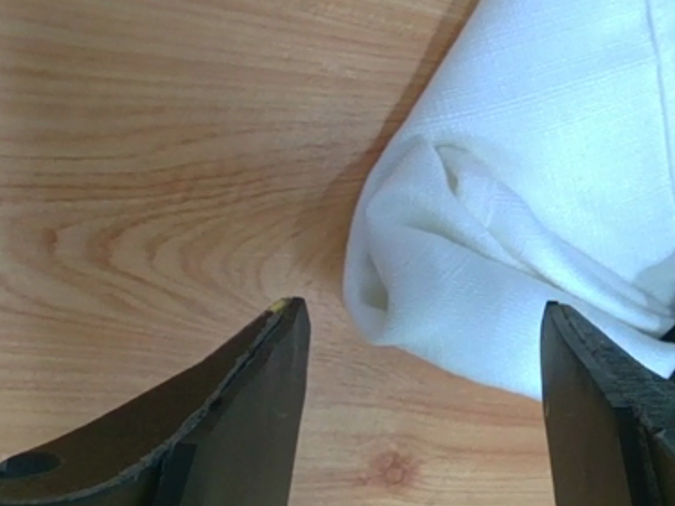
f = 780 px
**I need to know: is the surface at (x=569, y=87) nearer the camera than the surface at (x=122, y=33) is?**
no

**How much further from the lens than the surface at (x=17, y=38) is the surface at (x=571, y=165)?**
Depth difference is 4.4 centimeters.

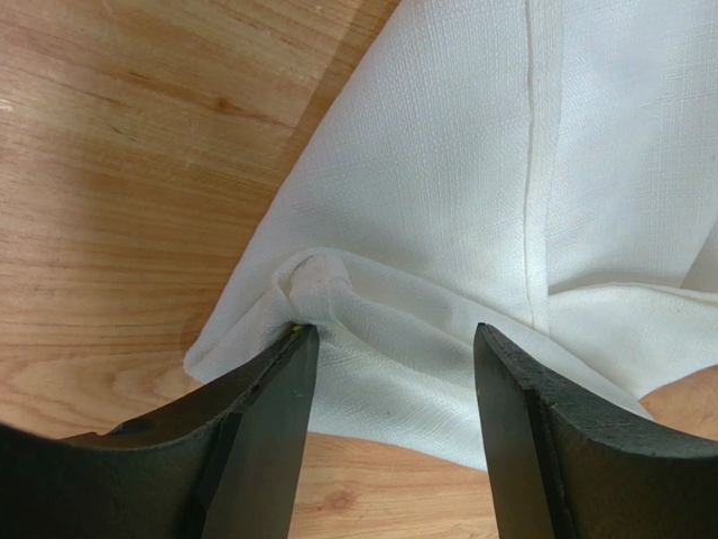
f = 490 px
**I need to know: is the surface at (x=214, y=216) nearer the camera than the surface at (x=405, y=399) is?**
yes

